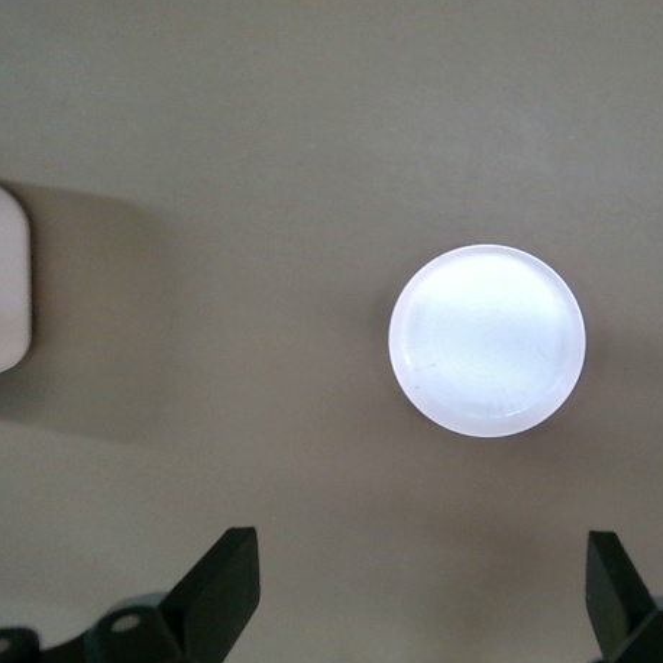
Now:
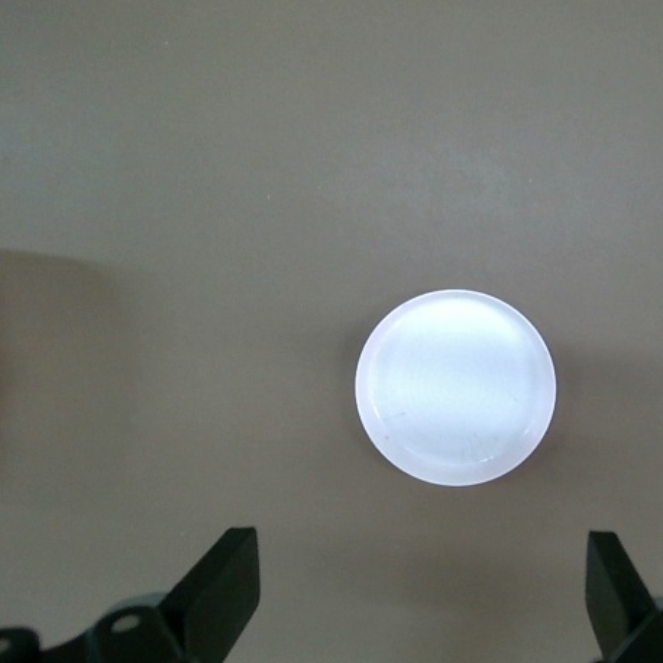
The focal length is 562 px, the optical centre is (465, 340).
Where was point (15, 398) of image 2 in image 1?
[67, 332]
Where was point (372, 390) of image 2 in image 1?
[405, 340]
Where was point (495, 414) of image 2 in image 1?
[524, 370]
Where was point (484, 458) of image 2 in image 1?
[510, 412]
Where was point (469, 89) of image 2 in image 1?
[515, 42]
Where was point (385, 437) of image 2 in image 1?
[416, 387]
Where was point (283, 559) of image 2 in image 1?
[312, 498]
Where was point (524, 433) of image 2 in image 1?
[551, 390]
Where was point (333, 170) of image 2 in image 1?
[376, 120]
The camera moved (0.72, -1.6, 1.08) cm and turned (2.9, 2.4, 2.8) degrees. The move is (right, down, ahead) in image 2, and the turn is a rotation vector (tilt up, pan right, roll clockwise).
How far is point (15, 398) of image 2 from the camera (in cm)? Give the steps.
In image 1: (67, 332)
Lens distortion: small
Without the rotation = (67, 332) rotated by (-2.9, -2.4, -2.8) degrees = (31, 381)
Disparity in y = 381 − 398 = -17 px
Pixels from centre = 381 − 340 = 41 px
Depth = (focal length × move down − pixels from centre × move ahead) ÷ disparity = (562 × (-1.6) − 41 × 1.08) ÷ (-17) = (-899.2 − 44.28) ÷ (-17) = -943.48 ÷ (-17) = 55.5 cm
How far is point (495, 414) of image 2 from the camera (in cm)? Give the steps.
In image 1: (524, 370)
Lens distortion: small
Without the rotation = (524, 370) rotated by (-2.9, -2.4, -2.8) degrees = (503, 396)
Disparity in y = 396 − 414 = -18 px
Pixels from centre = 396 − 340 = 56 px
Depth = (focal length × move down − pixels from centre × move ahead) ÷ disparity = (562 × (-1.6) − 56 × 1.08) ÷ (-18) = (-899.2 − 60.48) ÷ (-18) = -959.68 ÷ (-18) = 53.3 cm
